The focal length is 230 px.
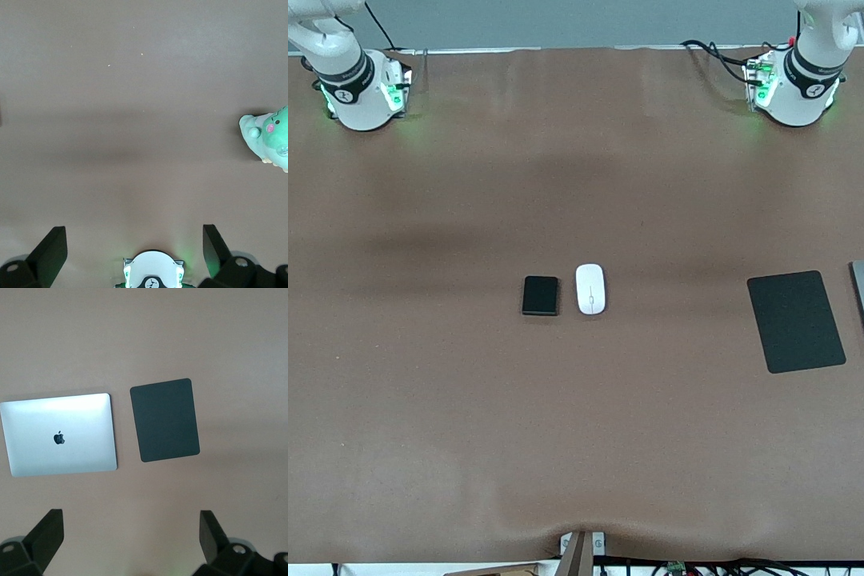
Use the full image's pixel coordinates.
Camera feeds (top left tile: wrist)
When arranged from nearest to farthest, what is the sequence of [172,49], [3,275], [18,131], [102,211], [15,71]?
[3,275] < [172,49] < [15,71] < [18,131] < [102,211]

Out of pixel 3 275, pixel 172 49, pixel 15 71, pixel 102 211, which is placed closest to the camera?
pixel 3 275

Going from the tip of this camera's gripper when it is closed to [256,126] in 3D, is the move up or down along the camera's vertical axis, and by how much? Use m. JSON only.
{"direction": "up", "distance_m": 0.099}

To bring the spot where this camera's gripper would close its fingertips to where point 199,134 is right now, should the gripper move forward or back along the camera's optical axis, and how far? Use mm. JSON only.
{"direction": "forward", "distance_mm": 431}

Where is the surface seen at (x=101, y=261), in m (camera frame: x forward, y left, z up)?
(0.736, 0.134, -0.373)

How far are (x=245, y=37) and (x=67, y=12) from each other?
0.410 metres

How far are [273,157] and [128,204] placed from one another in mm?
400

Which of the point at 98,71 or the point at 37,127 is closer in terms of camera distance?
the point at 98,71

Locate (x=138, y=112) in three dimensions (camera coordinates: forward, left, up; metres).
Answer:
(0.589, 0.013, 0.080)

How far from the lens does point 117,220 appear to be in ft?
2.252

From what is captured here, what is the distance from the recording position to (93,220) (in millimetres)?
692

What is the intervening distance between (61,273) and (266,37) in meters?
0.899

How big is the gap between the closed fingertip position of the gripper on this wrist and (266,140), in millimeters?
381

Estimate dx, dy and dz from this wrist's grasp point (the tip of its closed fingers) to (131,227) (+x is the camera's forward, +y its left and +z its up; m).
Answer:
(0.526, 0.030, -0.187)

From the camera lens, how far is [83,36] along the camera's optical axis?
546mm

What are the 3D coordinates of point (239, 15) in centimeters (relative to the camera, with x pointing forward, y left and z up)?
(50.9, -21.2, 28.7)

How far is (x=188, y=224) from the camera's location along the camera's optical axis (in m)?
0.674

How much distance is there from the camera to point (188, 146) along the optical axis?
1.985 ft

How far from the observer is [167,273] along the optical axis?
0.659 metres

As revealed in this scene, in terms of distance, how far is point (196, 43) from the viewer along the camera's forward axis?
0.533 meters

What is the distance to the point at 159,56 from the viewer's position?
54.7cm

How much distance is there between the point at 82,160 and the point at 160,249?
0.362 m

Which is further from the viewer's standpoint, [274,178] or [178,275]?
[178,275]

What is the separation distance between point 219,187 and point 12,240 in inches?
25.84

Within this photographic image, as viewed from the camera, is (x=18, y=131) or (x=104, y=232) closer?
(x=18, y=131)

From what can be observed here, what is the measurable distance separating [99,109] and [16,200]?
0.378 meters

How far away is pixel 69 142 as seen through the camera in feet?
2.051
